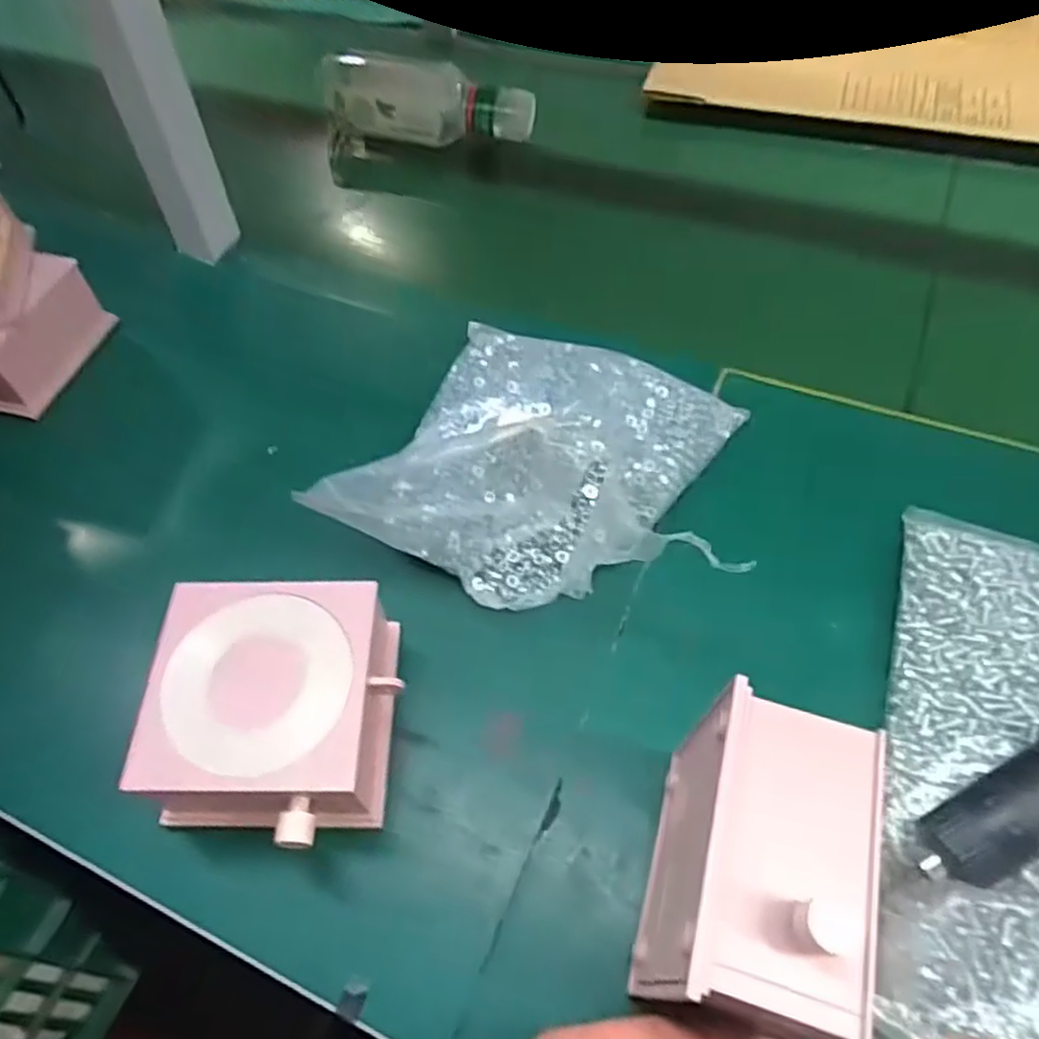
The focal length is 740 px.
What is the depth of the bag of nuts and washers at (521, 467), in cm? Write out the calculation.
Edges: (321, 478), (753, 568)
Real size: about 26.1 cm
Size in pixels = sqrt((753 - 321)^2 + (568 - 478)^2) = 441 px
Depth = focal length * real size / size in pixels = 740 * 26.1 / 441 = 43.8 cm
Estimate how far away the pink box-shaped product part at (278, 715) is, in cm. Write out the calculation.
Edges: (136, 713), (395, 713)
Real size: about 12.6 cm
Size in pixels = 395 - 136 = 259 px
Depth = focal length * real size / size in pixels = 740 * 12.6 / 259 = 36.0 cm
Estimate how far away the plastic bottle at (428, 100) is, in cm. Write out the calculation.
Edges: (323, 90), (536, 116)
Real size: about 20.2 cm
Size in pixels = sqrt((536 - 323)^2 + (116 - 90)^2) = 215 px
Depth = focal length * real size / size in pixels = 740 * 20.2 / 215 = 69.5 cm
